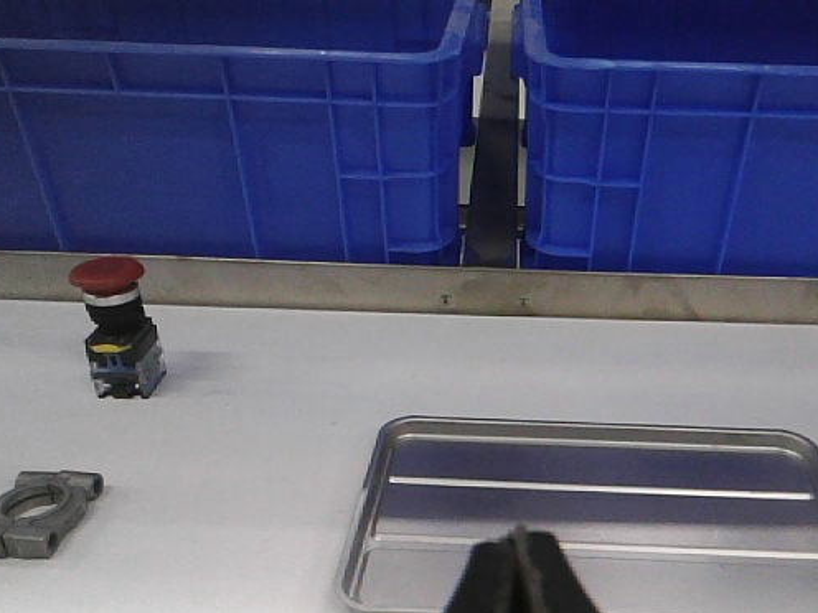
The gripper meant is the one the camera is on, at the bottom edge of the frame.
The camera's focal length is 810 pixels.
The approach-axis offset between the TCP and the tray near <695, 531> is 24 centimetres.
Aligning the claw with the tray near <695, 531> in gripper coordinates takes 9 centimetres right and 13 centimetres down.
